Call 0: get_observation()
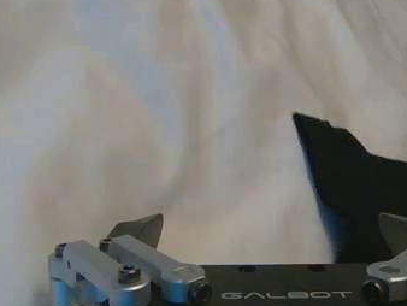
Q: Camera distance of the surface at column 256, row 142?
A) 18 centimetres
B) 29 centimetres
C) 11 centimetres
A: B
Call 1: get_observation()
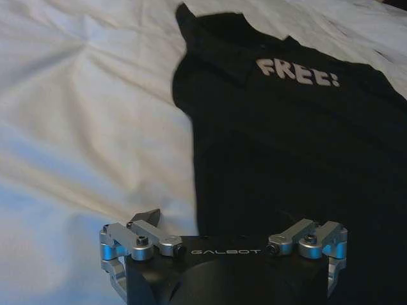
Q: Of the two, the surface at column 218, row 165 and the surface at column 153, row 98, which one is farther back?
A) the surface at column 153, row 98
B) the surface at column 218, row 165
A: A
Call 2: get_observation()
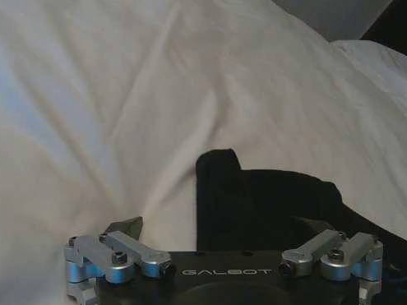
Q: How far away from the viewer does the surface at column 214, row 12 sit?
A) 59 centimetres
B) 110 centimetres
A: A
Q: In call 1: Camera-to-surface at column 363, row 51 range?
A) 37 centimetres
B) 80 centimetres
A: B
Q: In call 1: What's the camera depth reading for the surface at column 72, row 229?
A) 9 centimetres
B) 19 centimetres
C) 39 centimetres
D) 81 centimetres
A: B
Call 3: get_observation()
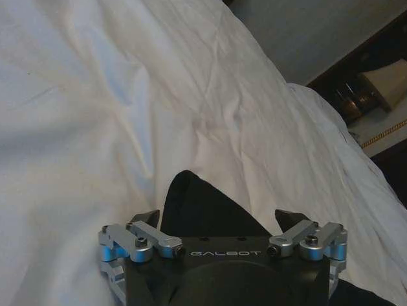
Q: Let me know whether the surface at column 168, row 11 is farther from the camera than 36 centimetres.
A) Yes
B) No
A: A
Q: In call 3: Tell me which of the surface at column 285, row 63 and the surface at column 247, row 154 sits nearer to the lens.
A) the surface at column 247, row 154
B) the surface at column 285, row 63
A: A
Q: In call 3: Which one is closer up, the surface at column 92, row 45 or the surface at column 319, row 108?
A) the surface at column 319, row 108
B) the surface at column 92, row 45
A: B
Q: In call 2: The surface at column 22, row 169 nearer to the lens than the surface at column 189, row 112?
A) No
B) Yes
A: B
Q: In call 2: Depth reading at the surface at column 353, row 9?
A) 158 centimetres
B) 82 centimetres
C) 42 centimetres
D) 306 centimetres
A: D
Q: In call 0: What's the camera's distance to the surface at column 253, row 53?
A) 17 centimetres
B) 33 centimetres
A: B
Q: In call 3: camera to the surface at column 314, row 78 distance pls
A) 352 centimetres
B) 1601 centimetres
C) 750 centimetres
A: A
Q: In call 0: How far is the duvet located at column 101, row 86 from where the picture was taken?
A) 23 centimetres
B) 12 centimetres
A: A
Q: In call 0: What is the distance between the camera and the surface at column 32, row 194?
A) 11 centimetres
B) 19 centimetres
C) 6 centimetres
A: B
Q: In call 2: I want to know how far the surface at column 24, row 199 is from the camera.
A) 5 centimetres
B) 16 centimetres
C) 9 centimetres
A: B
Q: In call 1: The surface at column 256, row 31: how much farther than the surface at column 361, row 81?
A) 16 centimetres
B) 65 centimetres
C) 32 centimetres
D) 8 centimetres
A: D
